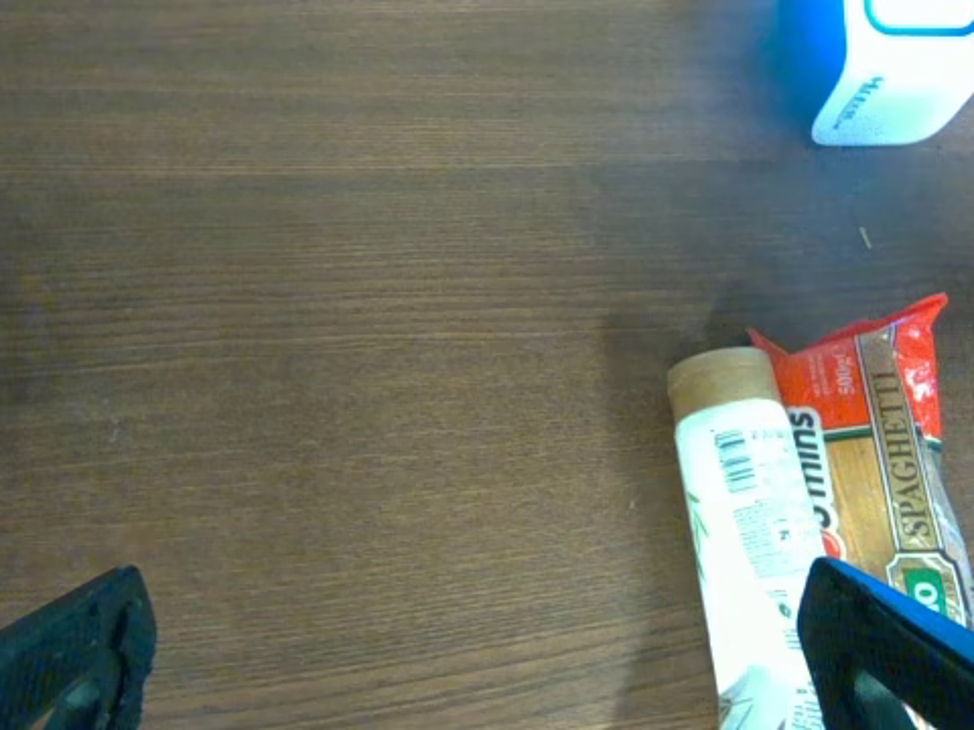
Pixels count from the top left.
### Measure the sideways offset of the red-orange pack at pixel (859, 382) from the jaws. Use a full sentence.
Compared with the fingertips, the red-orange pack at pixel (859, 382) sits off to the side by 16.9 cm right.

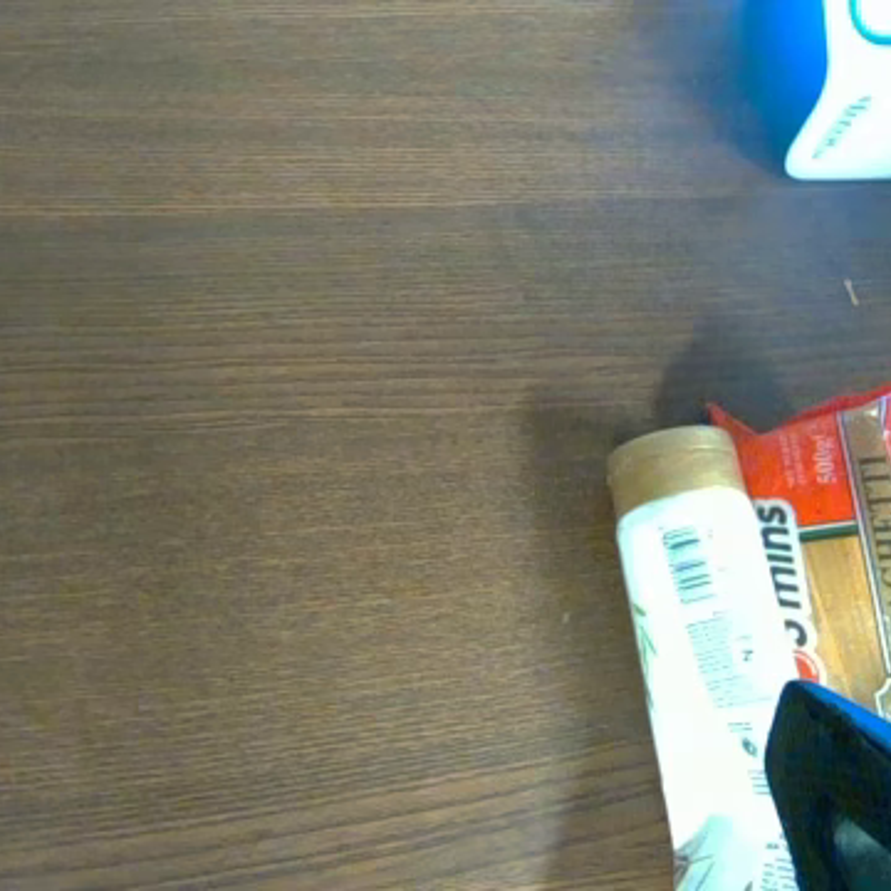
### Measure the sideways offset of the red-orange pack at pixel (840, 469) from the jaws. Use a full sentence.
Compared with the fingertips, the red-orange pack at pixel (840, 469) sits off to the side by 17.0 cm right.

